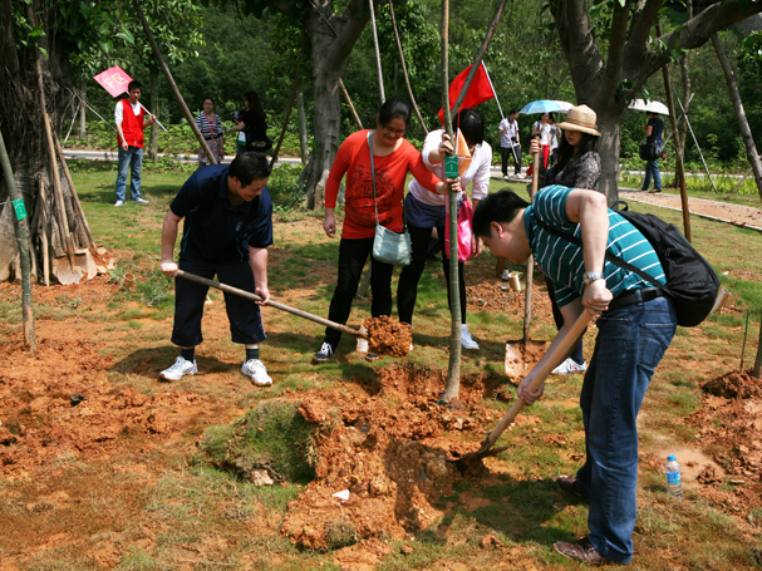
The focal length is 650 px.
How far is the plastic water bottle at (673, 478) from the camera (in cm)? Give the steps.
Endpoints: (671, 454), (675, 496)
Physical size ≈ 21.8 cm
Size in pixels = √((675 - 671)² + (496 - 454)²) = 42 px
Distance = focal length × physical size / size in pixels = 650 × 21.8 / 42 = 337.4 cm
